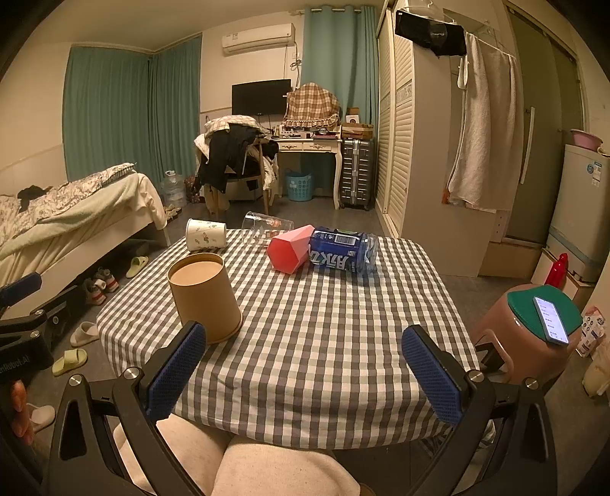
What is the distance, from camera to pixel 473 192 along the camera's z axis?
959 millimetres

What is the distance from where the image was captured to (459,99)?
0.797 meters

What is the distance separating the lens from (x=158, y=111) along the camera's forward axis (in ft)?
8.332

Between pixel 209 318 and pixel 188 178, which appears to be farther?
pixel 188 178

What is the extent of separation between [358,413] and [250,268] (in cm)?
30.4

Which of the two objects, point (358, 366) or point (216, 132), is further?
point (216, 132)

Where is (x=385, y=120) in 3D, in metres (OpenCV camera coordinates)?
(0.748, -1.274, 1.858)

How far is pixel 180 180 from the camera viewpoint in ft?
8.055

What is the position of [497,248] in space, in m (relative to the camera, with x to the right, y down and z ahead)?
(1.227, -0.051, 1.134)

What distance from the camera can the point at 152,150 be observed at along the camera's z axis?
2.804 m

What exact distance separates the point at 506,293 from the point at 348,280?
1.363ft

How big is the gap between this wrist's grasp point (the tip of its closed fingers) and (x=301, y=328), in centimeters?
17.0

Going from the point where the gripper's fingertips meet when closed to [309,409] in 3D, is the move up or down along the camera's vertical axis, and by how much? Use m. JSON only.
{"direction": "down", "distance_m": 0.119}

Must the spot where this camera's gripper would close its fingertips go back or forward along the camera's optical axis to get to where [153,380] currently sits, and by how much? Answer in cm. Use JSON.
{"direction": "back", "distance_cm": 7.0}

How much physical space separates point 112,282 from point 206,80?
2.742 meters

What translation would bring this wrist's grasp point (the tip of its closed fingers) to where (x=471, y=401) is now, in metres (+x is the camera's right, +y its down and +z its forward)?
(0.051, 0.009, -0.080)

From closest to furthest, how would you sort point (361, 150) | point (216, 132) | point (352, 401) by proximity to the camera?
point (352, 401), point (216, 132), point (361, 150)

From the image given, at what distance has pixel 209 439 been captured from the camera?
0.635ft

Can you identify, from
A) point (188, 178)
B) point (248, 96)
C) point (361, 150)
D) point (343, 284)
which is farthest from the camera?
point (188, 178)

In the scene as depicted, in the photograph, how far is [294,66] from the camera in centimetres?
205.1

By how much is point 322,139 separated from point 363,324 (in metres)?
2.133

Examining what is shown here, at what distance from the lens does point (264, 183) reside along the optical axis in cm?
186.2

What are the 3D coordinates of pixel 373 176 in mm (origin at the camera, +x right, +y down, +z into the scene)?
(699, -820, 2248)

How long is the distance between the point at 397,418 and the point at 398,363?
2.61 inches

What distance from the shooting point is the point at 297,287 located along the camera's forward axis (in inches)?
14.46

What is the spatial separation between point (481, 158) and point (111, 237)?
2082 mm

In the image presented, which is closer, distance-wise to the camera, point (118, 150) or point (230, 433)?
point (230, 433)
